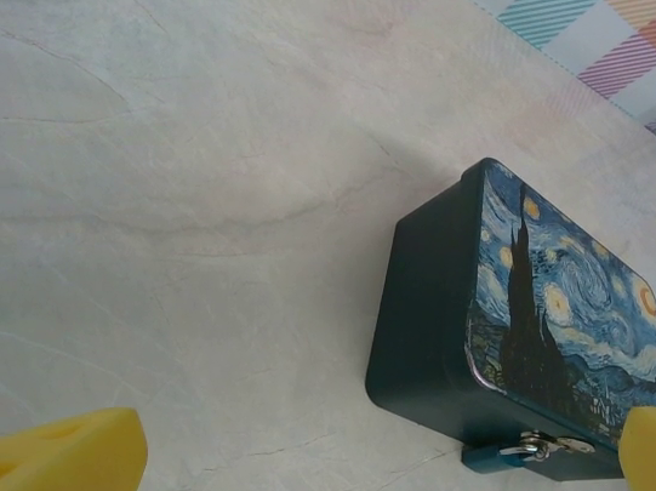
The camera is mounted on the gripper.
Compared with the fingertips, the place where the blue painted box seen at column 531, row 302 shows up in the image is higher.
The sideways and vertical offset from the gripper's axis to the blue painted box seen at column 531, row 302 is 7.3 cm right and 4.9 cm down.
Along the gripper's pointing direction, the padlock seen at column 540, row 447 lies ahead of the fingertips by 10.4 cm.
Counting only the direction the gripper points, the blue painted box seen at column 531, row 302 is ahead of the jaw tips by 12.7 cm.
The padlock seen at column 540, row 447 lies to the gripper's right.
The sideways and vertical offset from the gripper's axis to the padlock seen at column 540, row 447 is 8.1 cm right and 12.1 cm down.
